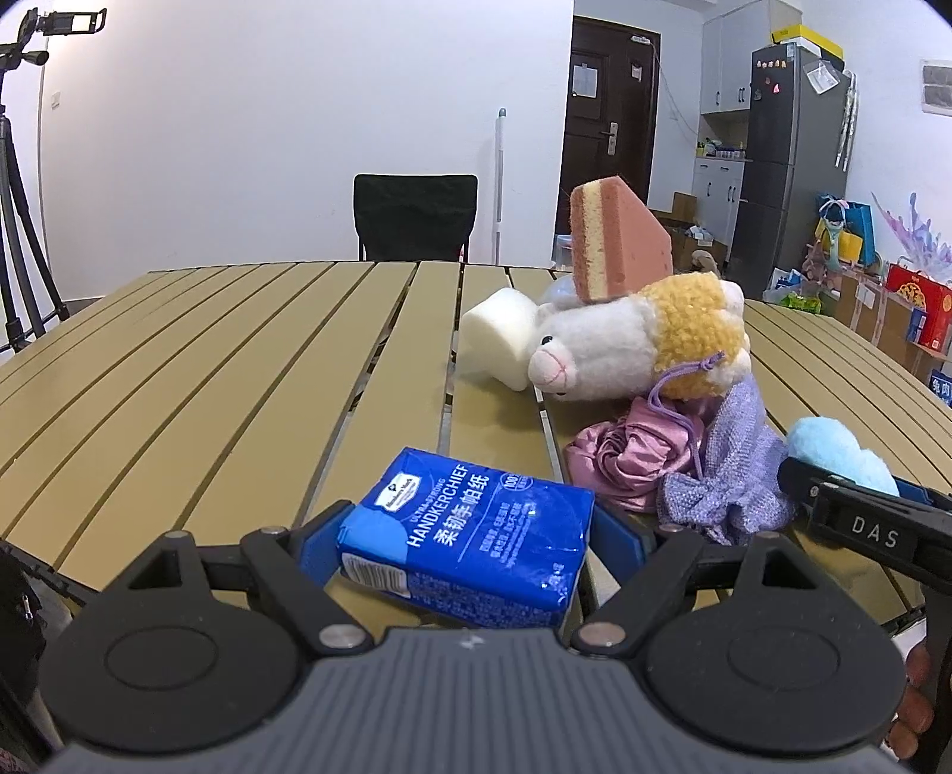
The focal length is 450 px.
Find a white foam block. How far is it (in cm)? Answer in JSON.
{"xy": [497, 334], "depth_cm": 25.5}
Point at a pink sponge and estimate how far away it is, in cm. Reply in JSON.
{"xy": [619, 245], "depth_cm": 21.6}
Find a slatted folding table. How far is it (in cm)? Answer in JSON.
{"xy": [238, 370], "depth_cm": 29.7}
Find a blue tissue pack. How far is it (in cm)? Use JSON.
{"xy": [470, 530], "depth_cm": 12.5}
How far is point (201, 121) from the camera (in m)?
1.382
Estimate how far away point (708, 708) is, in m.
0.039
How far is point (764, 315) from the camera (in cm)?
52.5
